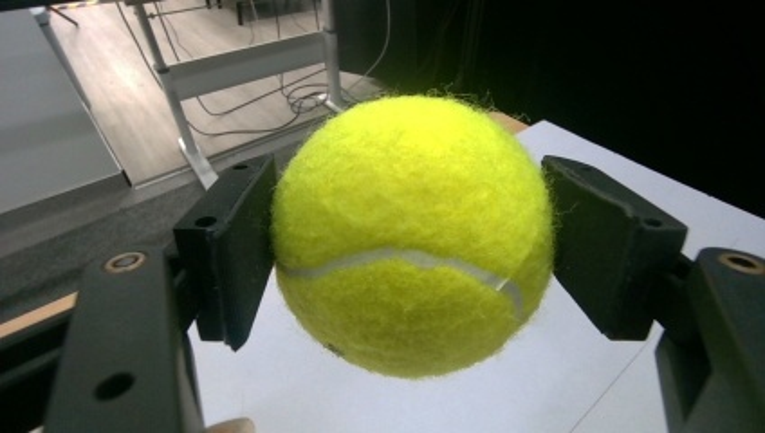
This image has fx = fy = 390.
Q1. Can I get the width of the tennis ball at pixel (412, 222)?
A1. 6.9 centimetres.

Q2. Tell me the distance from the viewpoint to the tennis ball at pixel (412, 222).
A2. 8.1 centimetres.

